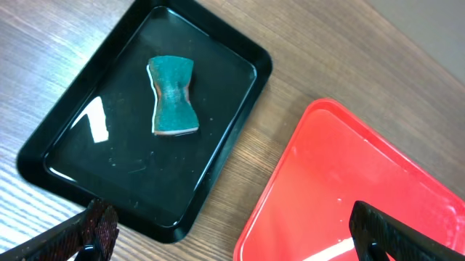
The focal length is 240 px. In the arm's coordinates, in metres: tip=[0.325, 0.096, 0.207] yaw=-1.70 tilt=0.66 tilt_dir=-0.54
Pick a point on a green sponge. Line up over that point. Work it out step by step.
Green sponge: at (175, 120)
Going straight down, the gripper lands at: (182, 179)
Gap right in the picture ≈ -0.013 m
Gap up in the picture ≈ 0.071 m
Picture right, in the arm's axes = (cos(yaw), sin(yaw)) = (cos(-1.70), sin(-1.70)) = (-0.129, -0.992)
Picture up, in the arm's axes = (-sin(yaw), cos(yaw)) = (0.992, -0.129)
Move = gap right × picture right + gap up × picture up = -0.013 × (-0.129, -0.992) + 0.071 × (0.992, -0.129) = (0.072, 0.004) m
Goal = tip + move = (0.325, 0.096) + (0.072, 0.004) = (0.397, 0.100) m
Length of the move = √(0.072² + 0.004²) = 0.072 m
Lined up before moving (within 0.02 m)? 0.072 ≥ 0.02, so no
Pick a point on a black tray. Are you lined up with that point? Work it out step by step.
Black tray: at (152, 172)
Going straight down, the gripper lands at: (182, 179)
Gap right in the picture ≈ -0.036 m
Gap up in the picture ≈ 0.008 m
Picture right, in the arm's axes = (cos(yaw), sin(yaw)) = (cos(-1.70), sin(-1.70)) = (-0.129, -0.992)
Picture up, in the arm's axes = (-sin(yaw), cos(yaw)) = (0.992, -0.129)
Move = gap right × picture right + gap up × picture up = -0.036 × (-0.129, -0.992) + 0.008 × (0.992, -0.129) = (0.013, 0.035) m
Goal = tip + move = (0.325, 0.096) + (0.013, 0.035) = (0.338, 0.131) m
Length of the move = √(0.013² + 0.035²) = 0.037 m
Lined up (within 0.02 m)? 0.037 ≥ 0.02, so no
